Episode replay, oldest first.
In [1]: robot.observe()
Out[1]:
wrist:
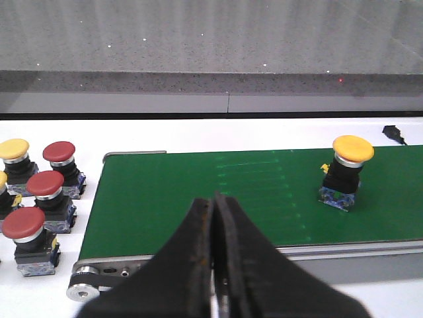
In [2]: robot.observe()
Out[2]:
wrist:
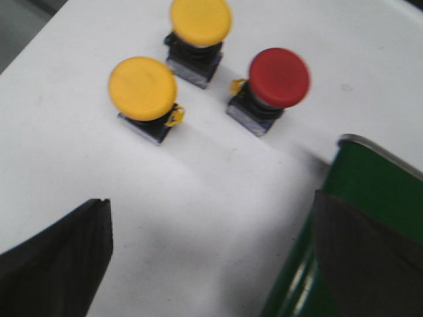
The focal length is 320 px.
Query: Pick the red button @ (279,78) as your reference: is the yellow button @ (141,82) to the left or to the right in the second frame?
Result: left
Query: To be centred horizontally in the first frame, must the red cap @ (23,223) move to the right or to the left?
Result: right
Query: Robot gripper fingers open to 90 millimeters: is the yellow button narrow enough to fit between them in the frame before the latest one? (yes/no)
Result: Yes.
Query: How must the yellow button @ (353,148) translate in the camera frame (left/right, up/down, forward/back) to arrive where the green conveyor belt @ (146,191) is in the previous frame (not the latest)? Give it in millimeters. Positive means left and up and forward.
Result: +215, -49, +40
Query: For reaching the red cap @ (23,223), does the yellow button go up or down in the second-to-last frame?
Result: down
